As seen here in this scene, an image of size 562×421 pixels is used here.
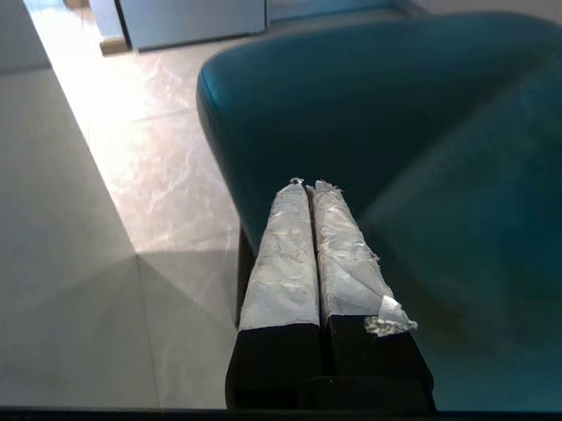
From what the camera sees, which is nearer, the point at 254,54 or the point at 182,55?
the point at 254,54

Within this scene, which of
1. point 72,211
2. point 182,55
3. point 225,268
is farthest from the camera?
point 182,55

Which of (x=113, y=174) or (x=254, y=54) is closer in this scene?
(x=254, y=54)

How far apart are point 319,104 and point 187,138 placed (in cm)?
104.5

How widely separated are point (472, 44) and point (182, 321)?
0.724m

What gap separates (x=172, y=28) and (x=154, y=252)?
1142mm

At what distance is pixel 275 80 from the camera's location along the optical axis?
0.335 metres

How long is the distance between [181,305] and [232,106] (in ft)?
2.096

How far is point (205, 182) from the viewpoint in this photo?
1.141 metres

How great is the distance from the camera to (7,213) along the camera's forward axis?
0.280 meters

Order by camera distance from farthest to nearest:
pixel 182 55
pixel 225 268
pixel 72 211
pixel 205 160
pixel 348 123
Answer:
pixel 182 55
pixel 205 160
pixel 225 268
pixel 72 211
pixel 348 123

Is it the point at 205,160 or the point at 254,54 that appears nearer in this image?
the point at 254,54

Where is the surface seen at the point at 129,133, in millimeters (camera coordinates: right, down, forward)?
(-520, -266, 1294)

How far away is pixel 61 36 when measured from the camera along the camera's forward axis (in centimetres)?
178.6

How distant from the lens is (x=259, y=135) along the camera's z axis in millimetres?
292

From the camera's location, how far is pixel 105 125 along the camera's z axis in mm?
1320

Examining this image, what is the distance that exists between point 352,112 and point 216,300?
654 millimetres

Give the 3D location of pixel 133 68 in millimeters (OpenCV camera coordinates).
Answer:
(-626, -603, 1601)

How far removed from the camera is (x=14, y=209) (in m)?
0.297

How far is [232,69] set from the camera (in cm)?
35.0

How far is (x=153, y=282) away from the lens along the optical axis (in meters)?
0.888

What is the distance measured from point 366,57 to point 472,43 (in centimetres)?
11.8

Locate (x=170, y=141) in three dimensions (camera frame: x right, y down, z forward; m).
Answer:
(-0.371, -0.231, 1.271)
